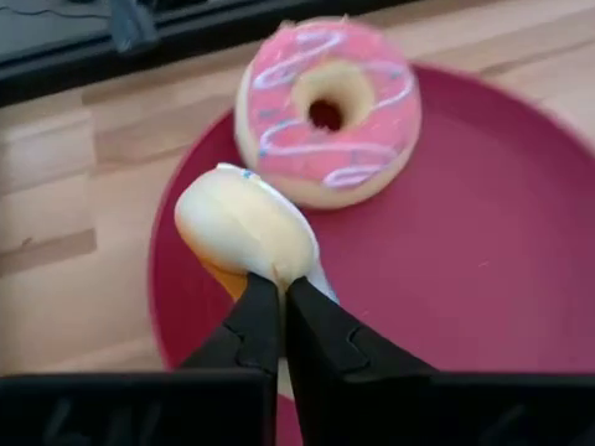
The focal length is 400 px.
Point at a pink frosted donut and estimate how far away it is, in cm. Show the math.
Pixel: (327, 104)
Opposite edges: (257, 55), (402, 167)
Apparent size = sqrt((402 - 257)^2 + (167 - 55)^2) = 183 px
Physical size ≈ 7.8 cm
Depth = focal length * physical size / apparent size = 400 * 7.8 / 183 = 17.0 cm
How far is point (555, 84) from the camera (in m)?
0.213
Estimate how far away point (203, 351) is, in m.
0.066
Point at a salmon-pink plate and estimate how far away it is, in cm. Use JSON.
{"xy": [481, 259], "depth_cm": 17.6}
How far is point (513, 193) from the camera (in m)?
0.185
